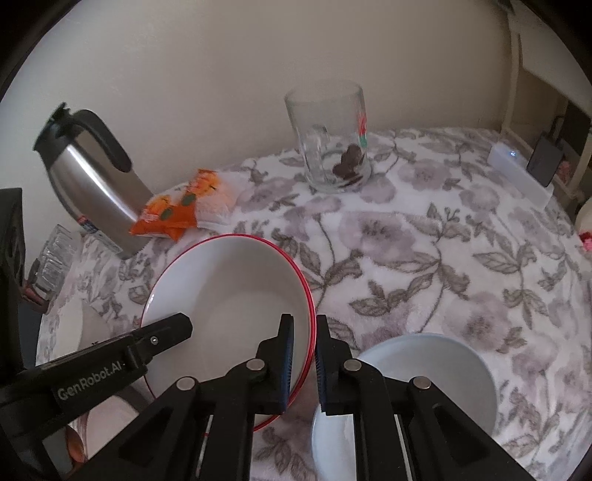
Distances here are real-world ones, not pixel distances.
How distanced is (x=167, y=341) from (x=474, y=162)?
1.318ft

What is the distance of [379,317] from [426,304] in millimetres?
42

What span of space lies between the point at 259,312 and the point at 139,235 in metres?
0.26

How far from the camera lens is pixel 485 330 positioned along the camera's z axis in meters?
0.14

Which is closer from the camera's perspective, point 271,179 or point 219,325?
point 219,325

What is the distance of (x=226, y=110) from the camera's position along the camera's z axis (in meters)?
0.29

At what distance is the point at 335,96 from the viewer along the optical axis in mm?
183

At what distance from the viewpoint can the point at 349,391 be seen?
0.07 m

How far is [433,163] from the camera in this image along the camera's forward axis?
0.25 metres

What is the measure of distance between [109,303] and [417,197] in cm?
45.9

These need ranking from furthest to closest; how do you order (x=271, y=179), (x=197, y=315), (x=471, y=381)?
(x=271, y=179), (x=197, y=315), (x=471, y=381)

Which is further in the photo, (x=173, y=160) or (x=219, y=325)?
(x=173, y=160)

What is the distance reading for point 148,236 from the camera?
0.930 ft

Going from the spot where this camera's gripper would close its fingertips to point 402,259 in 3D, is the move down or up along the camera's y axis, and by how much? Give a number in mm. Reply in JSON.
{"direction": "up", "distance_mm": 38}

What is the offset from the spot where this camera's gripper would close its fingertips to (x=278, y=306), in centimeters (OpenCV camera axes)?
(-1.5, -0.7, 1.7)

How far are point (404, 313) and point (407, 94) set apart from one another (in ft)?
1.15

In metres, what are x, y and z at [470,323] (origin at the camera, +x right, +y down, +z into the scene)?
(0.144, 0.053, 0.147)

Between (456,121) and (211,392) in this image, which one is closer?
(211,392)

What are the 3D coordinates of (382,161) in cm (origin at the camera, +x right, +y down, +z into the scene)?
(10.9, -13.2, 26.7)

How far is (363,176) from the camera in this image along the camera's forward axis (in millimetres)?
250

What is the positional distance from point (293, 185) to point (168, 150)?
260mm

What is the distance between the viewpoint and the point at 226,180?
269 millimetres

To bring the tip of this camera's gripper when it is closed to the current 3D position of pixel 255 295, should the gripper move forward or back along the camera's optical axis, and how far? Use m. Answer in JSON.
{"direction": "forward", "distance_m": 0.028}

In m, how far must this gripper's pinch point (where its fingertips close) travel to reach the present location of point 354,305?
0.07

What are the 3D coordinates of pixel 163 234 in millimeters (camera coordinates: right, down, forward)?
(-190, -37, 275)

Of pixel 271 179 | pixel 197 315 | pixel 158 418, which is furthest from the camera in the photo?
pixel 271 179

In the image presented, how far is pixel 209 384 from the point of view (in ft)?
0.22
